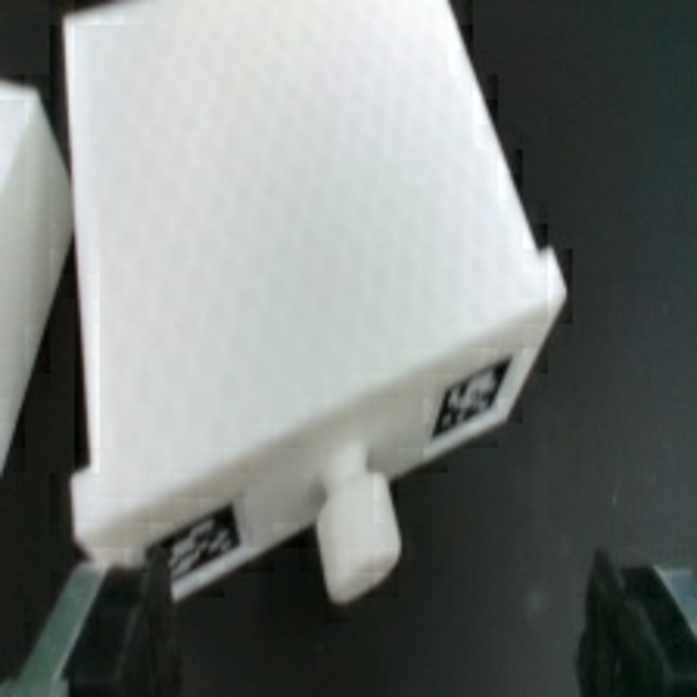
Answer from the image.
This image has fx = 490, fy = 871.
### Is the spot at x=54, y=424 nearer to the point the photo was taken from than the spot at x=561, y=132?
Yes

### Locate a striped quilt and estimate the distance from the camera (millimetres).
I can't answer that: there isn't a striped quilt in the photo.

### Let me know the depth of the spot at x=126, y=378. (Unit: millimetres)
Approximately 106 millimetres.

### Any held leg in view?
No

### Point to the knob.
x=353, y=530

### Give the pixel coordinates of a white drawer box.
x=297, y=266

